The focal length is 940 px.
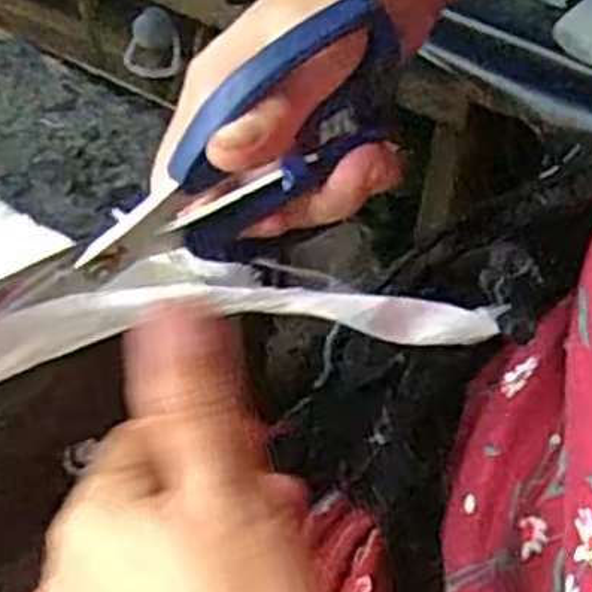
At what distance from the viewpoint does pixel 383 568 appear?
35.8 cm

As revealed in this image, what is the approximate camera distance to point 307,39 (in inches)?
9.96

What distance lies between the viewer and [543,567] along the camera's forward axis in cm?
28.4

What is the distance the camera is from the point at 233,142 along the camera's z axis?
0.24 meters

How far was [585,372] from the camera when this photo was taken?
0.922 feet

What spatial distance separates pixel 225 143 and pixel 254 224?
0.06 meters

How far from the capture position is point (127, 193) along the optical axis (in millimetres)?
414

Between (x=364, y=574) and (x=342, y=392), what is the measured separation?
90 millimetres

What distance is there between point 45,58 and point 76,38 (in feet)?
3.54

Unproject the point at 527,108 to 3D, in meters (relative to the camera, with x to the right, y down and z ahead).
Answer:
(0.162, -0.132, 0.647)

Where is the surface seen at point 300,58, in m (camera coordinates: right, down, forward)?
(0.001, -0.065, 0.251)

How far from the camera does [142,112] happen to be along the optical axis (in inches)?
17.45

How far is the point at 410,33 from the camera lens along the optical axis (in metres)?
0.32

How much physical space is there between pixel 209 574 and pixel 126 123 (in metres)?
0.27

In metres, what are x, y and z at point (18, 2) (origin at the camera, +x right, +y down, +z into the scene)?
(-0.431, -0.457, 1.418)

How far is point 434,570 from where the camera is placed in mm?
337
